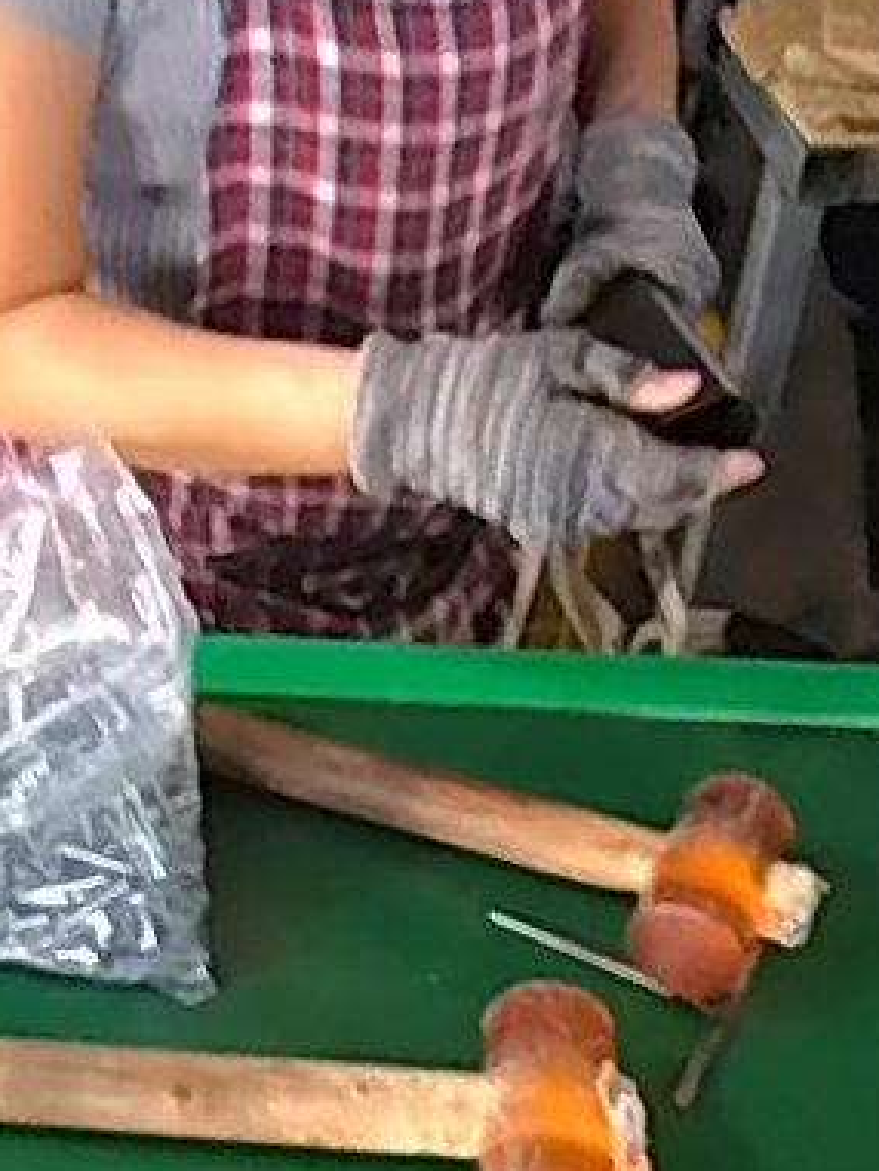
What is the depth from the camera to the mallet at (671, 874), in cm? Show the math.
Edges: (198, 705), (751, 976)
Real size across the view: about 26.3 cm
Size in the image = sqrt((751 - 198)^2 + (976 - 705)^2) = 616 px
Focal length: about 1840 px
Depth = focal length * real size / size in the image = 1840 * 26.3 / 616 = 78.6 cm
